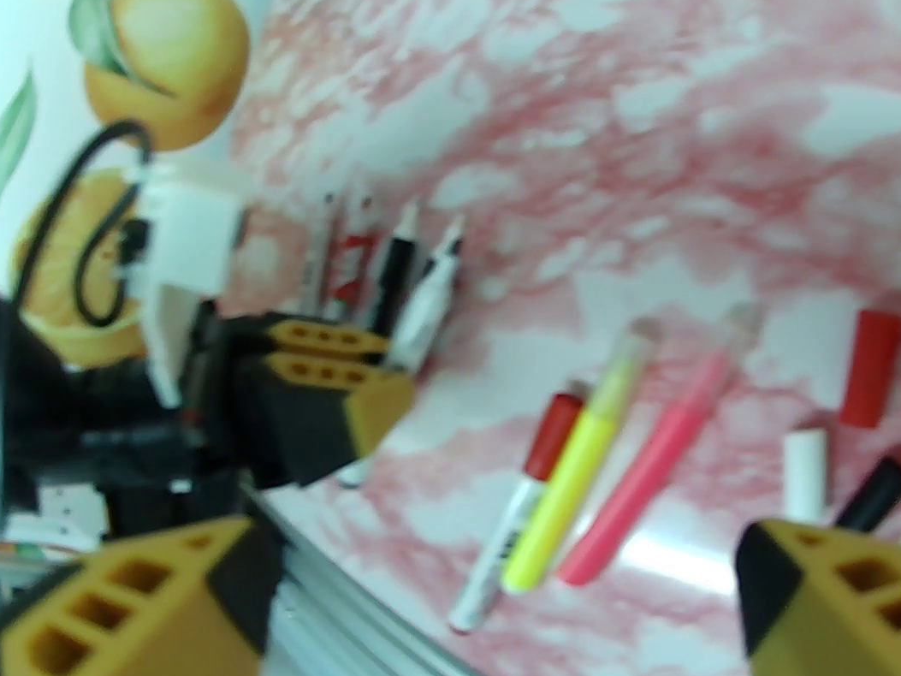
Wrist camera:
Q: Should someone who says the pink pen located at x=657, y=453 appears left of the gripper in the wrist camera view be corrected?
[1] yes
[2] no
A: 1
Q: If one arm comes in from the left edge of the photo and another from the right, which arm is farther from the black cap located at x=877, y=492, left or right?
[1] left
[2] right
A: 1
Q: Would moving the pink pen located at x=657, y=453 leftward in the camera view bring it horizontally closer to the black cap located at x=877, y=492?
[1] yes
[2] no
A: 2
